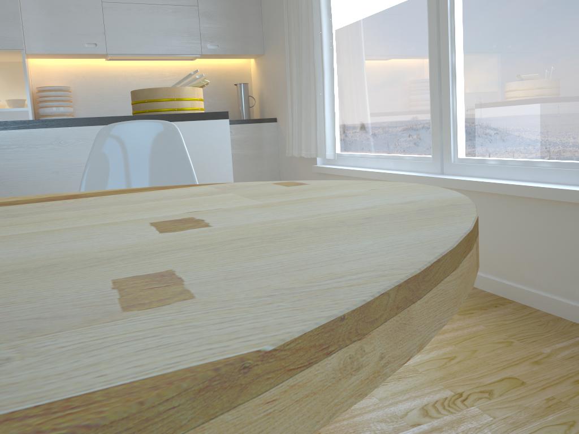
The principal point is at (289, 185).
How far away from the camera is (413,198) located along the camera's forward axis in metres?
0.76

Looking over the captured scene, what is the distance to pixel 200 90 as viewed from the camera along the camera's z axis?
8.67 ft

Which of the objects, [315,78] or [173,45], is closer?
[315,78]

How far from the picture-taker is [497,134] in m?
2.40

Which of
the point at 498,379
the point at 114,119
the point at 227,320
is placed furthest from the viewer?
the point at 114,119

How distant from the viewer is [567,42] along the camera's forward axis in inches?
79.9

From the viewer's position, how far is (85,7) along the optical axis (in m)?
4.05

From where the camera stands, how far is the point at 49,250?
551 millimetres

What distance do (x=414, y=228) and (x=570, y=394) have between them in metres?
1.32

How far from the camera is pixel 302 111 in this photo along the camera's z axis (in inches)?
149

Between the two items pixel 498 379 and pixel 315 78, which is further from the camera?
pixel 315 78

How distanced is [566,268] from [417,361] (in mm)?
780

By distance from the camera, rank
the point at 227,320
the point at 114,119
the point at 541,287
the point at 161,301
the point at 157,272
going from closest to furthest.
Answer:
the point at 227,320 → the point at 161,301 → the point at 157,272 → the point at 541,287 → the point at 114,119

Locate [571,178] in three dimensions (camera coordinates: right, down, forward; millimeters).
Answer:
(1148, -29, 2039)

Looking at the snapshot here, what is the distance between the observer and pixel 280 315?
315mm

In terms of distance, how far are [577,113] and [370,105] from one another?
149 centimetres

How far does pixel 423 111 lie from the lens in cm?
287

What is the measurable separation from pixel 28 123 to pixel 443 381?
1950 mm

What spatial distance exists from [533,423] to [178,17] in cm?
401

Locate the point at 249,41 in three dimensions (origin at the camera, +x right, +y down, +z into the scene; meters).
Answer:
(-0.37, -1.33, 4.64)

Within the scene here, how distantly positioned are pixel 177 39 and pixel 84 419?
447 cm

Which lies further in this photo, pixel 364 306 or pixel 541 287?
pixel 541 287

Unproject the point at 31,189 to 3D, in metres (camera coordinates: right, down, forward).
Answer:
(-1.13, 0.02, 2.21)
